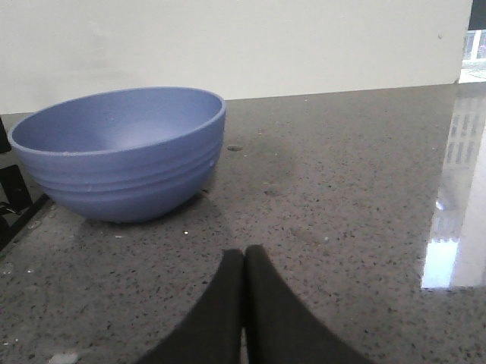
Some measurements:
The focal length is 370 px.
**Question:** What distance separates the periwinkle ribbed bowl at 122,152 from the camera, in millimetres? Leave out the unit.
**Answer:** 204

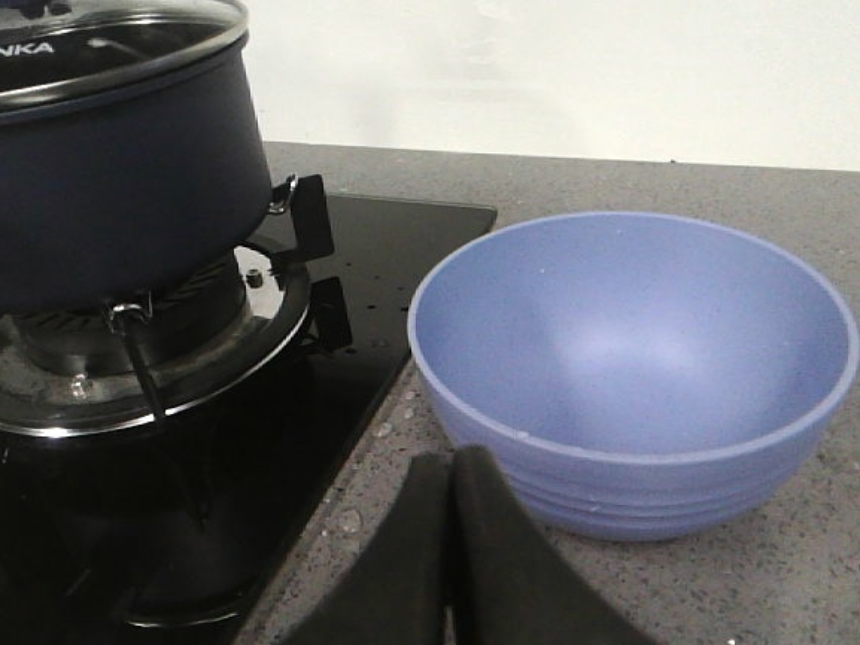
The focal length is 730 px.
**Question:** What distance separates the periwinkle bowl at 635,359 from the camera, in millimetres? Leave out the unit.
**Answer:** 321

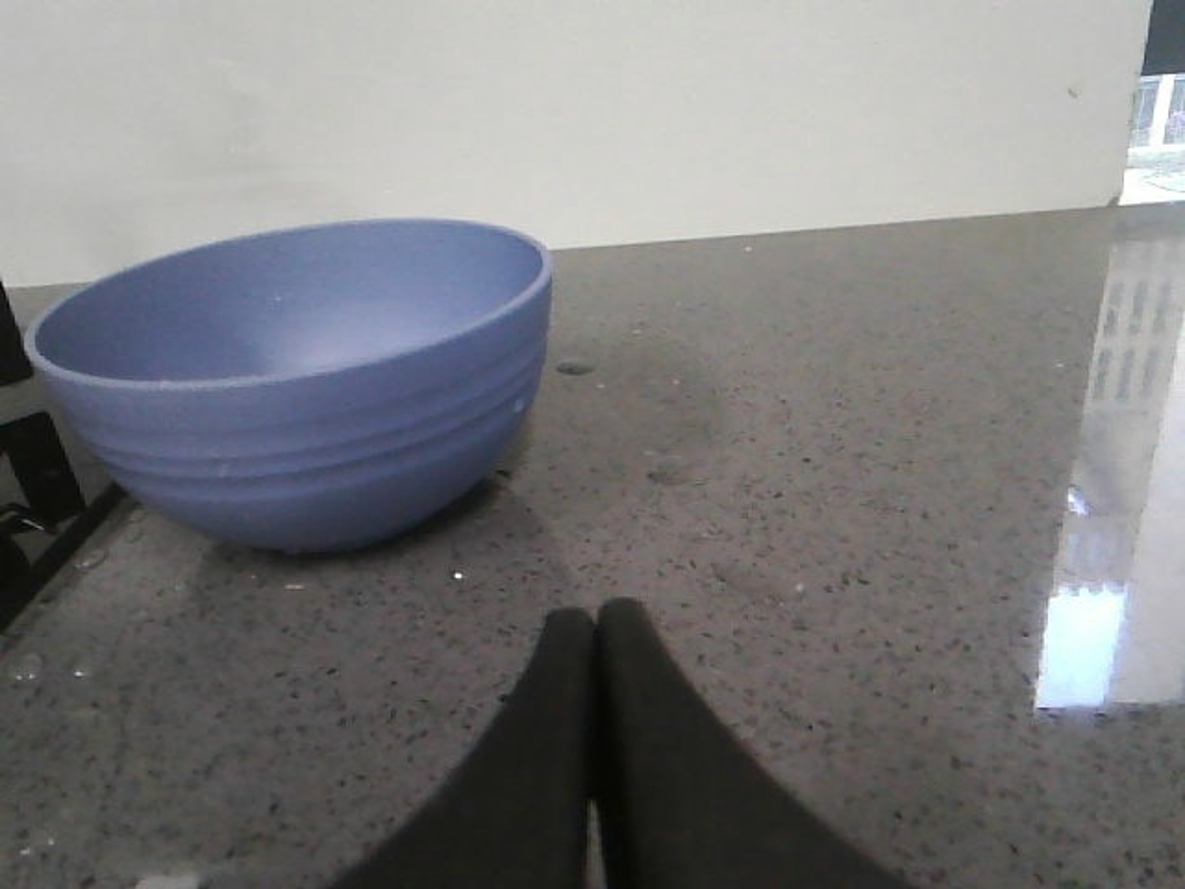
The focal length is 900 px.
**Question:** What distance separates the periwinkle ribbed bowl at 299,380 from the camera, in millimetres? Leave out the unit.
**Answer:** 205

